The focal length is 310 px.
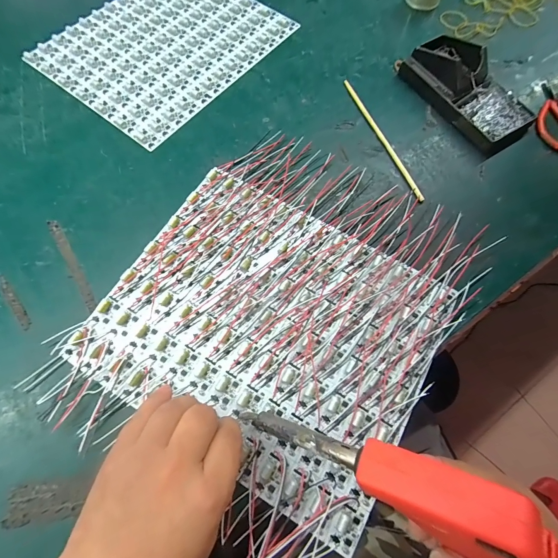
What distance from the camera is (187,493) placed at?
172mm

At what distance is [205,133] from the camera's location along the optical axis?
372mm

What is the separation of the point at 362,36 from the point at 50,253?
0.494 metres

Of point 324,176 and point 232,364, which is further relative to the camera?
point 324,176

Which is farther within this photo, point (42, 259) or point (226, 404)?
point (42, 259)

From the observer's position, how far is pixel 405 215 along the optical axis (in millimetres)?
335

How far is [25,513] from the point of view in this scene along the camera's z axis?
9.35 inches

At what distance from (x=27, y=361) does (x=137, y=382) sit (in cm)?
10.2

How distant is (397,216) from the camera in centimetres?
33.3

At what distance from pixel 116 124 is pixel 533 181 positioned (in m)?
0.501

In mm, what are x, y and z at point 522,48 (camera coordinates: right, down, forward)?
(345, -326, 437)

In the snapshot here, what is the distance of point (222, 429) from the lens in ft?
0.690

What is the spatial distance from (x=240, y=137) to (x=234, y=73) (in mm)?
110

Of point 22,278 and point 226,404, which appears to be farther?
point 22,278

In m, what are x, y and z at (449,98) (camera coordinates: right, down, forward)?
(0.209, -0.221, 0.378)

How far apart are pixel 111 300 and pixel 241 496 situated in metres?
0.205

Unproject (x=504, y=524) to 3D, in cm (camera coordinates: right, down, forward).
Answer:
(10.2, 11.1, 14.0)

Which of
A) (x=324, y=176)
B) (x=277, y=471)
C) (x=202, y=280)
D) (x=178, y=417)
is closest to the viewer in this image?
(x=178, y=417)

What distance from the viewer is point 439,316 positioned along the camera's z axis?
0.295 meters

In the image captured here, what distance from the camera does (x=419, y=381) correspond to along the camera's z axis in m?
0.273

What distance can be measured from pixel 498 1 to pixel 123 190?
0.617m

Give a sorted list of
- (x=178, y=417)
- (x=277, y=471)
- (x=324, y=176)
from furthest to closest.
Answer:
(x=324, y=176) → (x=277, y=471) → (x=178, y=417)

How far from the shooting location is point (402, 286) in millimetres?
304
